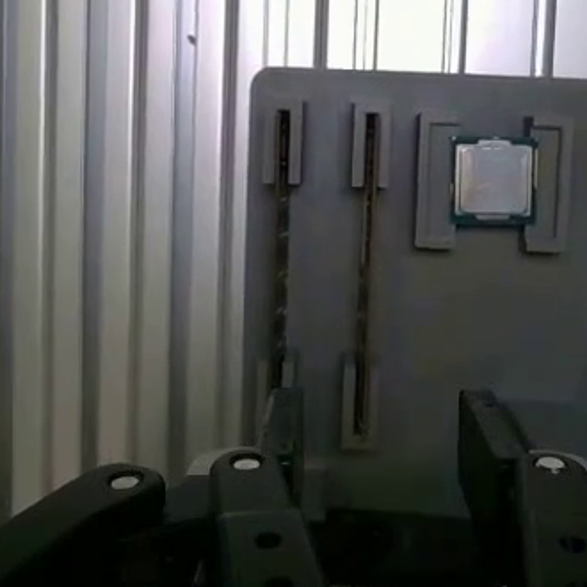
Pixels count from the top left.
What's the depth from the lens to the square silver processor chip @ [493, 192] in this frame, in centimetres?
29.6 centimetres.
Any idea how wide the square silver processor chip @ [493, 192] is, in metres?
0.033 metres.
